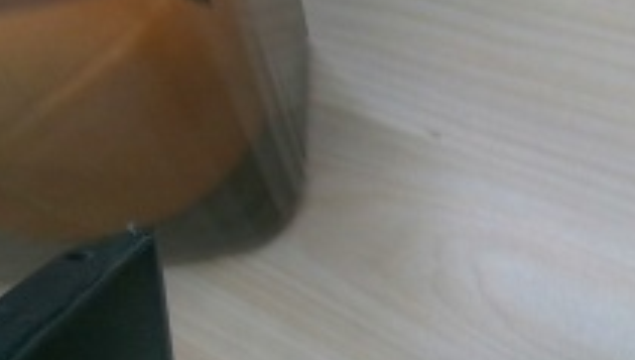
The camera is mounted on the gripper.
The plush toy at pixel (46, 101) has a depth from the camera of 175 millimetres.
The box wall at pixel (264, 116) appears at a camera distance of 214 millimetres.
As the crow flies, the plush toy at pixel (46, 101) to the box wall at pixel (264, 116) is 63 millimetres.
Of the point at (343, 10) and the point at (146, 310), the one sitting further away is the point at (343, 10).
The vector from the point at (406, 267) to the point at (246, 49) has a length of 87 millimetres.
